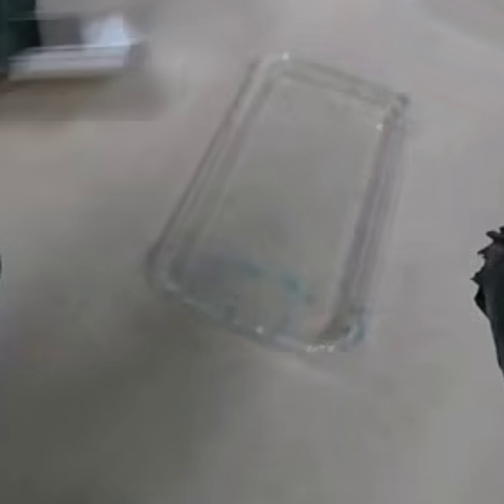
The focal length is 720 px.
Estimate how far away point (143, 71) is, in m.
0.270
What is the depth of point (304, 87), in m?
0.275
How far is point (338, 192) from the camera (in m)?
0.241
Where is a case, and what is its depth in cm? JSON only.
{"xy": [280, 197], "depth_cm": 23.6}
